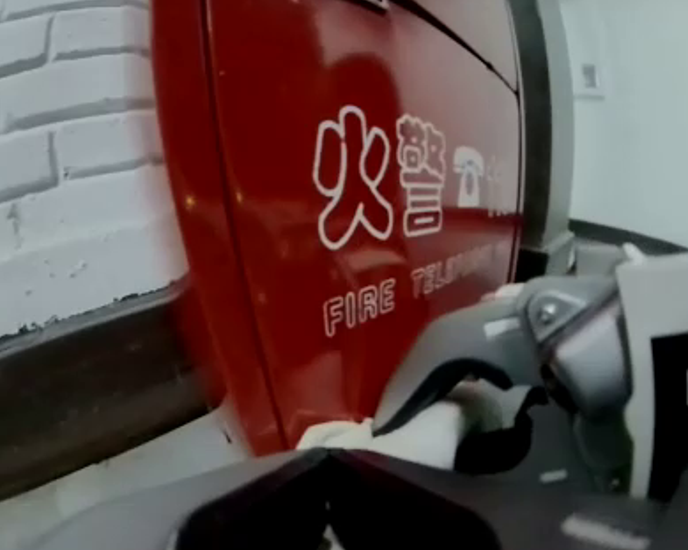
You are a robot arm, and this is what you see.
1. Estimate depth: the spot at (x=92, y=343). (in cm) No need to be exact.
19 cm
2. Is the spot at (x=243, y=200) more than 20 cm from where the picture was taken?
no
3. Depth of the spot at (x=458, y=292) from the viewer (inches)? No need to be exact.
7 in
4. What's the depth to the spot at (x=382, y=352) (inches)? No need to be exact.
6 in
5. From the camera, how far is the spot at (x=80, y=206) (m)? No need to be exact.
0.19 m
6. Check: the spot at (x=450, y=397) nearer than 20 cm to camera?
yes
